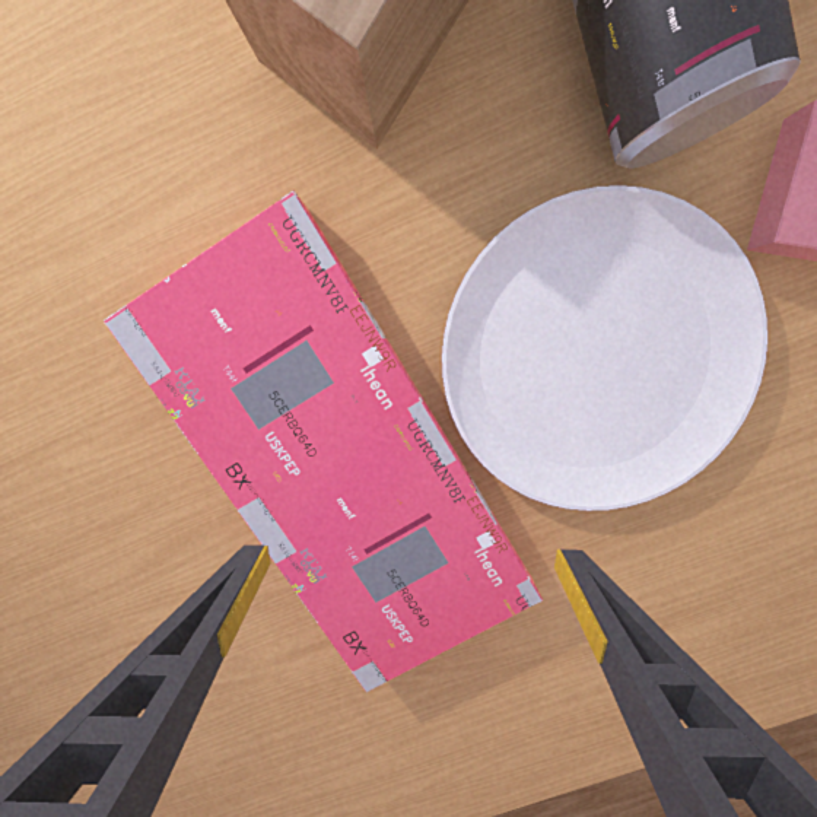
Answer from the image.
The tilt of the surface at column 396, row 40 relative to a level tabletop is 90°.
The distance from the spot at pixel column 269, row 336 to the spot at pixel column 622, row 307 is 19.2 cm.
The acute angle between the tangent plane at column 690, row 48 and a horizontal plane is 33°.
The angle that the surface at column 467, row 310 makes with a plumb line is 64°.
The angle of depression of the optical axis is 81°.
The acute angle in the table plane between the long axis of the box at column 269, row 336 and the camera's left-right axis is 59°.
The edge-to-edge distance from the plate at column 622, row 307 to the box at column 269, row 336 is 0.8 cm.
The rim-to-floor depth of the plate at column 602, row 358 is 1.0 cm.
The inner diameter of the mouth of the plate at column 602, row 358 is 16.9 cm.
